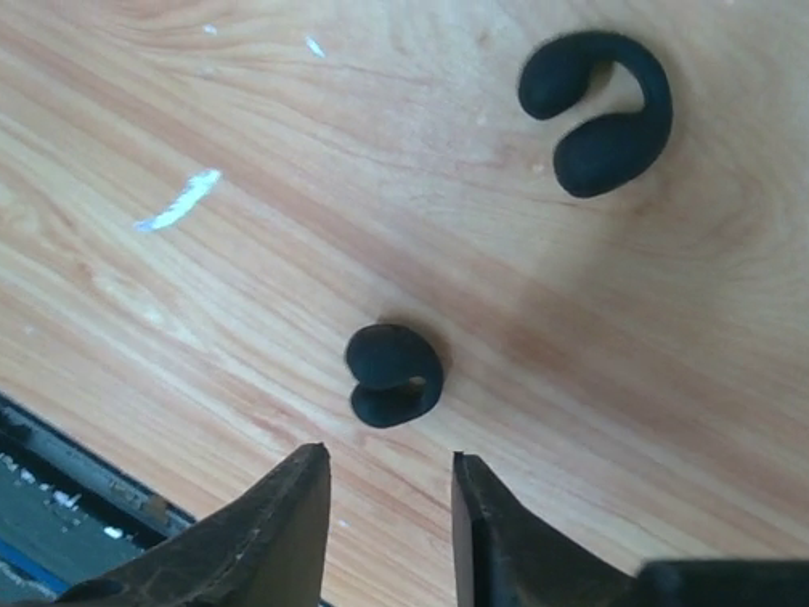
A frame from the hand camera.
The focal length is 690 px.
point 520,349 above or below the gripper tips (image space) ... above
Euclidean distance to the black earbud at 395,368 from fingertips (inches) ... 0.9
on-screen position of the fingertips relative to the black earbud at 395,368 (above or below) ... below
